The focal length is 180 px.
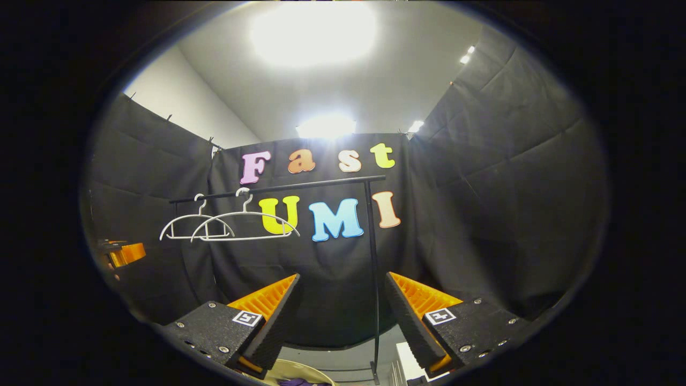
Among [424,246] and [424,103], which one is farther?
[424,103]

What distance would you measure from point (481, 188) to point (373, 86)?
2.285 metres

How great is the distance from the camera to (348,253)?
1.078m

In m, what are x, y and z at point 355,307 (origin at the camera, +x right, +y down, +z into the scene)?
(0.074, 0.853, 0.948)

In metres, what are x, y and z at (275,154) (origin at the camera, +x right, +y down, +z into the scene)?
(-0.573, -0.406, 1.308)

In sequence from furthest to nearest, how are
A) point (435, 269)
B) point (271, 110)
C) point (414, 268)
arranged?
point (271, 110) → point (414, 268) → point (435, 269)

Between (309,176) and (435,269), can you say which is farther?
(309,176)

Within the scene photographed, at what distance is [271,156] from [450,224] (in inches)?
54.51

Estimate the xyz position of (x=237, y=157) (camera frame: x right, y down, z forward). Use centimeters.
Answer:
(-92.8, -39.4, 125.5)

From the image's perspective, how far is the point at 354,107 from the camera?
8.102 feet

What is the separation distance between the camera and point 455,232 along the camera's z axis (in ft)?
2.414

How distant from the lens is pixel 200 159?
104.5 centimetres

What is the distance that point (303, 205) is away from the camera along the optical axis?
1.187m

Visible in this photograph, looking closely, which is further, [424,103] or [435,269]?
[424,103]

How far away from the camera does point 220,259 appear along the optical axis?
92.2 cm

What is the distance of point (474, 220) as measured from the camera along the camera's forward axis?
59.4cm

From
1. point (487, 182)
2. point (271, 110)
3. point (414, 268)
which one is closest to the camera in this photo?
point (487, 182)

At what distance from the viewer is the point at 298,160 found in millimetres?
1306

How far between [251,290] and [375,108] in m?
3.127

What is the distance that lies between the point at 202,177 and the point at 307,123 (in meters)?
2.218

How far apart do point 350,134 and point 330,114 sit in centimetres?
157.6

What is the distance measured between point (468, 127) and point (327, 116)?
2589 mm

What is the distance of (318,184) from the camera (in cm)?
50.2
